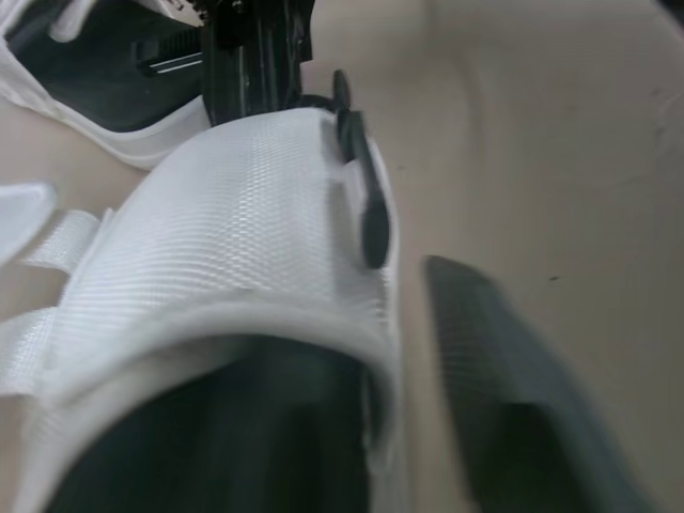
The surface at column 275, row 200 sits 8.1 centimeters from the camera.
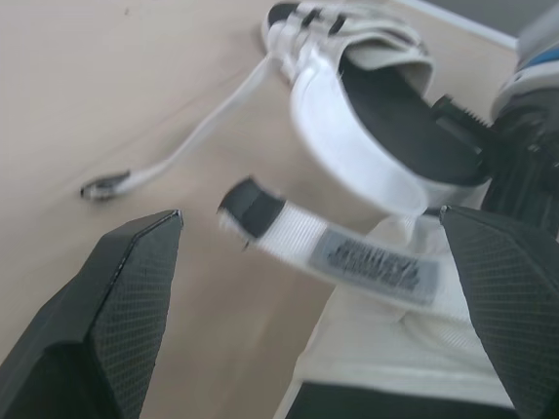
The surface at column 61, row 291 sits 6.4 centimeters from the camera.
